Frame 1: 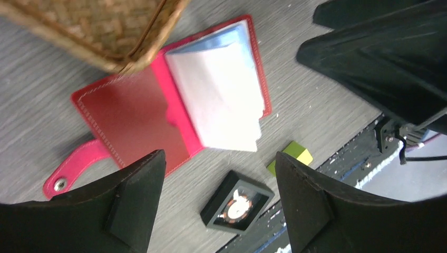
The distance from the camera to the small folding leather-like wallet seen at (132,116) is 17 centimetres.
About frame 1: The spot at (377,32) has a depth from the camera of 11 centimetres.
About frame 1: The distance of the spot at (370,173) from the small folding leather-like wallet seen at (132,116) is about 42 centimetres.
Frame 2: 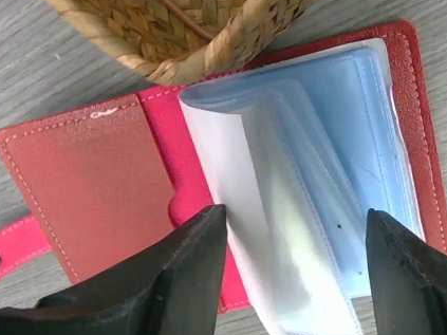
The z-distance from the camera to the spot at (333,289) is 15 centimetres.
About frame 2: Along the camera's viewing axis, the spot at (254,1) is 10 centimetres out.
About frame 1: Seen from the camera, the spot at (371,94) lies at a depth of 13 centimetres.
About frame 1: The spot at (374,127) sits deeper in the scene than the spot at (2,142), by 20 centimetres.
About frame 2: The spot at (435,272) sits 9 centimetres from the camera.
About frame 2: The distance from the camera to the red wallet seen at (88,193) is 19 centimetres.
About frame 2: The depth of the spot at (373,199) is 15 centimetres.
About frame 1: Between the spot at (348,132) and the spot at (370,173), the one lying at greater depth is the spot at (370,173).
